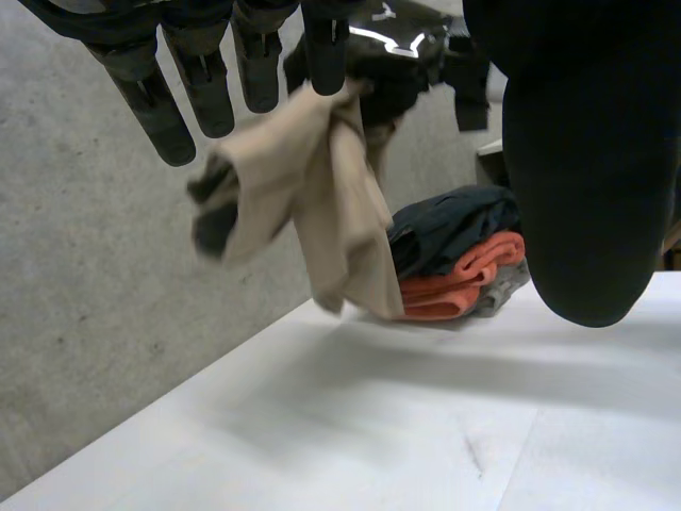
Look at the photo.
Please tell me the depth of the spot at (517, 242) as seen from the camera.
61.3 cm.
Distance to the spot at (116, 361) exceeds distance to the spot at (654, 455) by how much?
30.5 cm.
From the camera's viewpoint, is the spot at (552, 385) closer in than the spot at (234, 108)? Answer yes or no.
Yes.
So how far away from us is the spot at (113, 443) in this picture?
56.9 cm.
